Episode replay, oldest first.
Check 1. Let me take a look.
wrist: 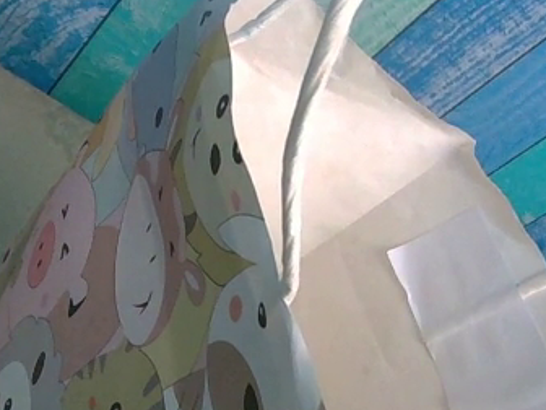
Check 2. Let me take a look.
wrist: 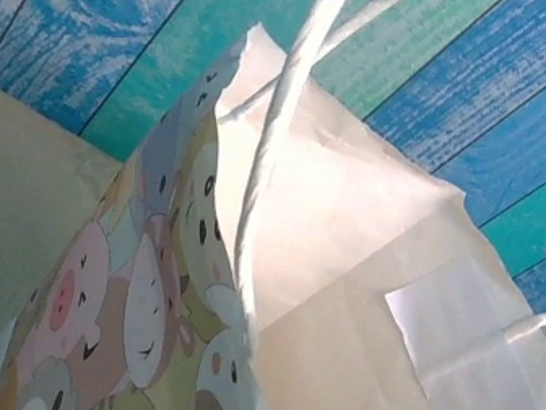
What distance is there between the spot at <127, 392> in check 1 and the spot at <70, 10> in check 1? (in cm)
roughly 41.6 centimetres
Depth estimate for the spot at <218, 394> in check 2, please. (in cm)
roughly 13.6 centimetres
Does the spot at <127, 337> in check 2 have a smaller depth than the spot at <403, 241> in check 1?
yes
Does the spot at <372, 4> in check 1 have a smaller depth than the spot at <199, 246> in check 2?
no
